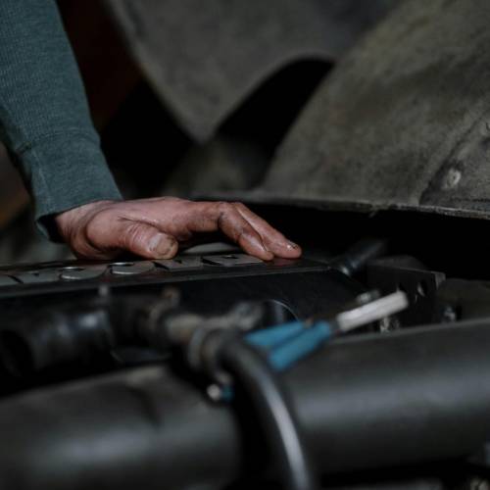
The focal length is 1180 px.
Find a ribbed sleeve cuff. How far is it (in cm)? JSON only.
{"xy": [65, 175], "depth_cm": 90.8}
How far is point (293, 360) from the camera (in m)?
0.572
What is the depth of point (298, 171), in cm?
100.6
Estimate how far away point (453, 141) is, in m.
0.824
